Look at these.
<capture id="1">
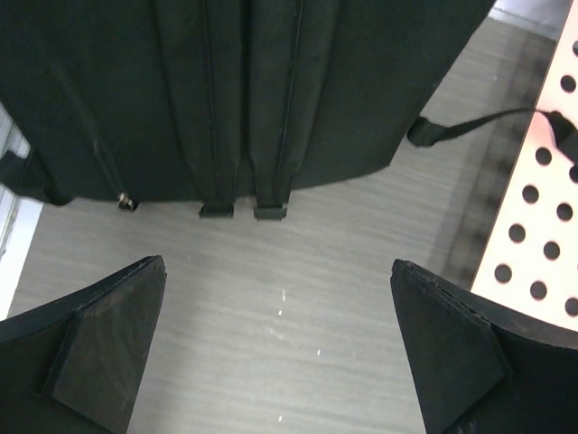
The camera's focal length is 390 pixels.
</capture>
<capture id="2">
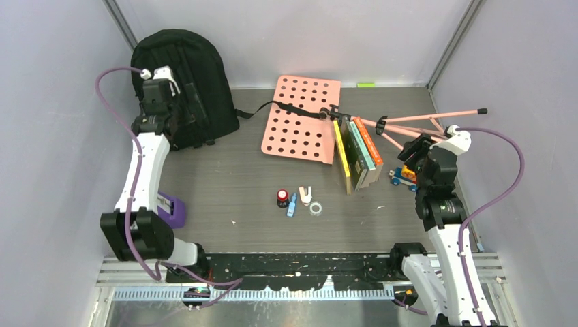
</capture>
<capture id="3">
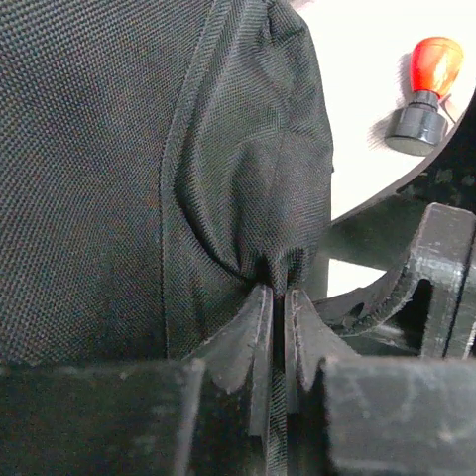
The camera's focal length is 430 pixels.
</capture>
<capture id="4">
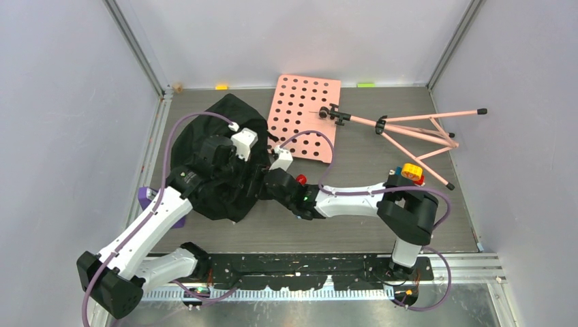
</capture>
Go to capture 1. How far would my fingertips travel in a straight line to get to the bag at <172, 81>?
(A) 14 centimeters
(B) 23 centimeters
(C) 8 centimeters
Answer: (A) 14 centimeters
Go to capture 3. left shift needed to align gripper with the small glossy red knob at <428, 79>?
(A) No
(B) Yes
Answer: (A) No
